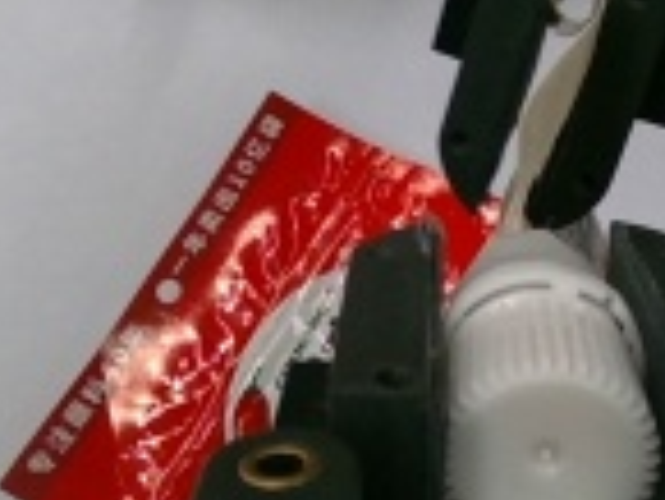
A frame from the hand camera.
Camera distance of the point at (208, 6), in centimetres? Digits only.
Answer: 41.8
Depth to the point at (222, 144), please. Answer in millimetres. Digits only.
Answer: 381
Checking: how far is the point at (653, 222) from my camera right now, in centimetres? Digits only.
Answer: 32.2
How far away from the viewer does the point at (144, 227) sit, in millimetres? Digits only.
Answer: 372
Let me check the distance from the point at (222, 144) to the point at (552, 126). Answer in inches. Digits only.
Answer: 10.2
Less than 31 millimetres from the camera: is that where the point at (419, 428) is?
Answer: no
